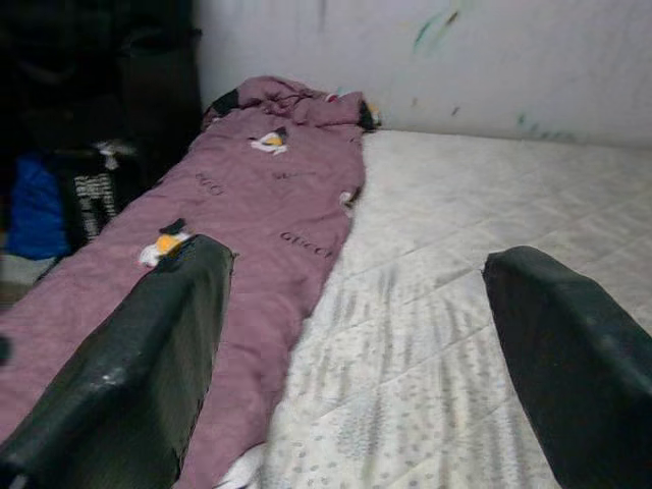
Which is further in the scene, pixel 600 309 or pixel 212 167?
pixel 212 167

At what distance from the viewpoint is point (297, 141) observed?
1012 mm

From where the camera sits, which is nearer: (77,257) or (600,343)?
(600,343)

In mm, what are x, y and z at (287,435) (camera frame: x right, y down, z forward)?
(-41, 198, 421)

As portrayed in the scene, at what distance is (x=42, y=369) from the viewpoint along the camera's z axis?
0.467 metres

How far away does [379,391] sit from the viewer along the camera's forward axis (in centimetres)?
46.6

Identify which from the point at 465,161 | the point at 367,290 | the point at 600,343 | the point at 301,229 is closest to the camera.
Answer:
the point at 600,343

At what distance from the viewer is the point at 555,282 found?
0.252 ft

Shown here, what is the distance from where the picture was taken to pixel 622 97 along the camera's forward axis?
1.083 meters

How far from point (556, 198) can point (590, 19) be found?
19.51 inches

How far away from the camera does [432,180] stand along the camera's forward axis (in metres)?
0.932

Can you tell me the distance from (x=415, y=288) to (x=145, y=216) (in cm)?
50.0

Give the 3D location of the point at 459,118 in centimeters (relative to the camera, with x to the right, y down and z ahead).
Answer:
(38.2, -35.3, 119.2)

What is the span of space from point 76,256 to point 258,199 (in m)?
0.321

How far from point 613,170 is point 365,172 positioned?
60.4 cm

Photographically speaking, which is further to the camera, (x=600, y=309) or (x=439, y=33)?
(x=439, y=33)

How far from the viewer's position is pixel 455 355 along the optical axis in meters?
0.511

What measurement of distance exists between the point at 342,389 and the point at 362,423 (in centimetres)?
4.6

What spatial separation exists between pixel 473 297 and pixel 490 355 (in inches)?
4.23

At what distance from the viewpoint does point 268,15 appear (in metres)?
1.142

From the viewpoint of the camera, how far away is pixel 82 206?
111.0cm

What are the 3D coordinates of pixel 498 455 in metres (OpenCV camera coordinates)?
(0.167, 0.210, 0.404)

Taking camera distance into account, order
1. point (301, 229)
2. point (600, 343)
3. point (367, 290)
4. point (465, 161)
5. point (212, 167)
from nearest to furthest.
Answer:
1. point (600, 343)
2. point (367, 290)
3. point (301, 229)
4. point (212, 167)
5. point (465, 161)
